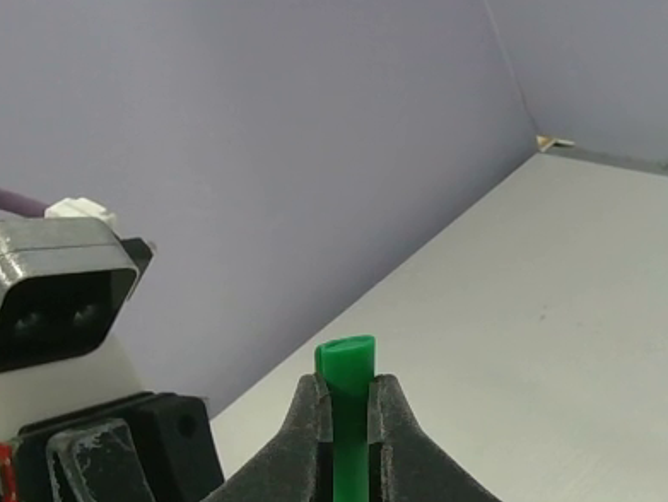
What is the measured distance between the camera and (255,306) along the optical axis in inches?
30.57

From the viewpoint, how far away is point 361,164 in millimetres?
789

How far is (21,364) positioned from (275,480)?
0.136m

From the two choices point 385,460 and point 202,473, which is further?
point 202,473

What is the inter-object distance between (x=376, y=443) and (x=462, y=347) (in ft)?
1.791

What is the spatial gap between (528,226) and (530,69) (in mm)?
209

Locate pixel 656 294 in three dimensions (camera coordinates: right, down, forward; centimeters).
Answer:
(27.6, 3.7, 56.0)

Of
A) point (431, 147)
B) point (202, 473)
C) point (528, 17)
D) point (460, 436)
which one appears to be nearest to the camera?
point (202, 473)

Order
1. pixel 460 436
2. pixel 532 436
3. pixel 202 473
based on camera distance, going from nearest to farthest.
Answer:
pixel 202 473
pixel 532 436
pixel 460 436

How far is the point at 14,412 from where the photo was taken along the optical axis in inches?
7.56

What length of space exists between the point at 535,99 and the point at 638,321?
385 mm

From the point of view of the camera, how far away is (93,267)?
0.186 m

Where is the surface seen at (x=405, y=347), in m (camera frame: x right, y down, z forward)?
(0.073, 0.098, 0.673)

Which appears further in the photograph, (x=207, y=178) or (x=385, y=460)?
(x=207, y=178)

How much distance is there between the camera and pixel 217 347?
0.769 meters

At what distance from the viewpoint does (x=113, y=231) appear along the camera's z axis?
0.207 m

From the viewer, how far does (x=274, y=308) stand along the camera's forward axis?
78.7cm

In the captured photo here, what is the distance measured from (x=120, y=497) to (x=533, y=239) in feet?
1.951

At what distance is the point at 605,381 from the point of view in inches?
20.21

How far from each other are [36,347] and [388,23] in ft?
2.127

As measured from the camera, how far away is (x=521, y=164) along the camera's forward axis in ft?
2.899

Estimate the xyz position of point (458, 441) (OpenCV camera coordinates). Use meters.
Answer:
(0.103, 0.157, 0.538)

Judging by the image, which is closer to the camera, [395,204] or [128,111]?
[128,111]
